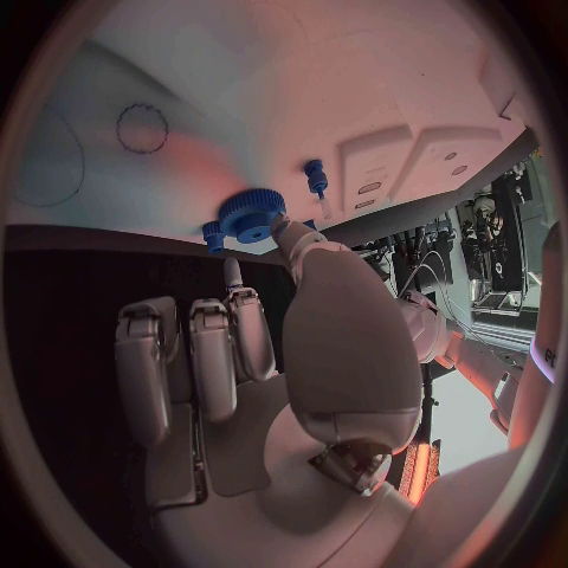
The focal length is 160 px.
Camera-to-gear at (250, 214) range?
The depth is 0.122 meters.
Need the camera-distance difference: the spot at (221, 221) minus the spot at (172, 185).
By about 0.042 meters.
how far away is the gear at (250, 214) from the spot at (344, 121)
approx 0.086 meters
Given the spot at (240, 163) and the spot at (290, 116), return the one closer to the camera.
The closer one is the spot at (290, 116).
